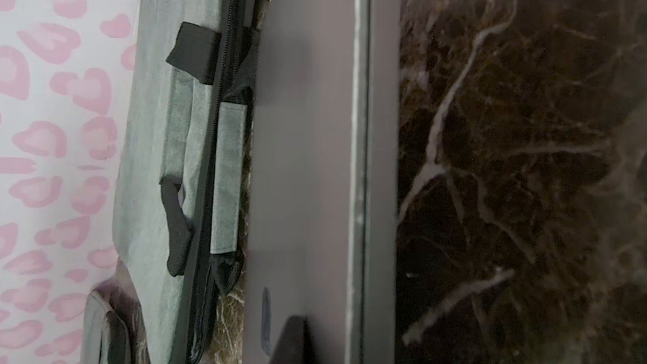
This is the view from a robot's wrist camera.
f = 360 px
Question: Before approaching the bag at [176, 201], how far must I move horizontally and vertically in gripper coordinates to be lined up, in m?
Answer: Left: 0.13 m, down: 0.09 m

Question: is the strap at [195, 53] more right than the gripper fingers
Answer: No

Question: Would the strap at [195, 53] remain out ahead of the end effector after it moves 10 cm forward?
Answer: Yes

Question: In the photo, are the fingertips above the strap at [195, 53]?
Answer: No

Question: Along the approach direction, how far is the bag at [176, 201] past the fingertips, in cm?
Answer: Roughly 18 cm

